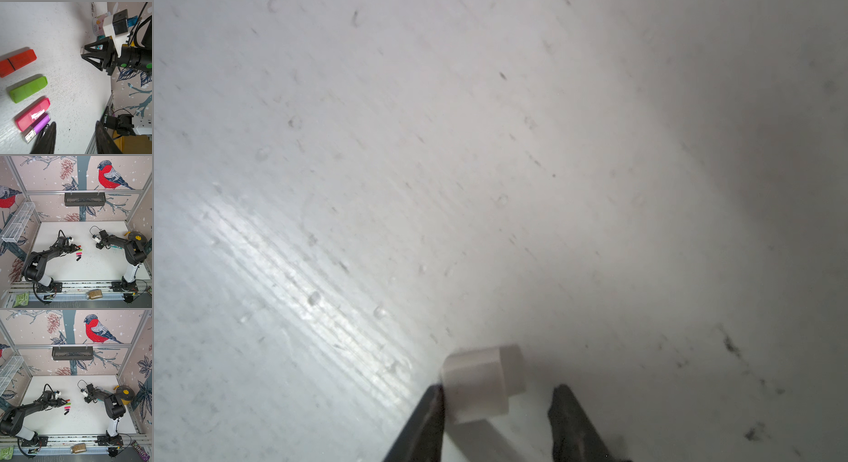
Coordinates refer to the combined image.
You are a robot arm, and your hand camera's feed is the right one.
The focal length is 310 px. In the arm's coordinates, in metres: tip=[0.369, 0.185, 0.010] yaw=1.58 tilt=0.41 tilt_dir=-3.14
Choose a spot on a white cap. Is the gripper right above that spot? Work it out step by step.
White cap: at (480, 385)
Spot straight below the gripper: (500, 403)
Offset right in the picture ~ -0.006 m
Offset up in the picture ~ 0.008 m
Picture right, in the arm's axes = (cos(yaw), sin(yaw)) = (cos(1.58), sin(1.58)) = (-0.009, 1.000)
Picture up, in the arm's axes = (-sin(yaw), cos(yaw)) = (-1.000, -0.009)
Move = offset right * picture right + offset up * picture up = -0.006 * (-0.009, 1.000) + 0.008 * (-1.000, -0.009) = (-0.008, -0.006) m
New position = tip + move = (0.369, 0.185) + (-0.008, -0.006) = (0.361, 0.179) m
Length of the move = sqrt((-0.008)**2 + (-0.006)**2) = 0.010 m
Lined up (within 0.02 m)? 0.010 < 0.02, so yes
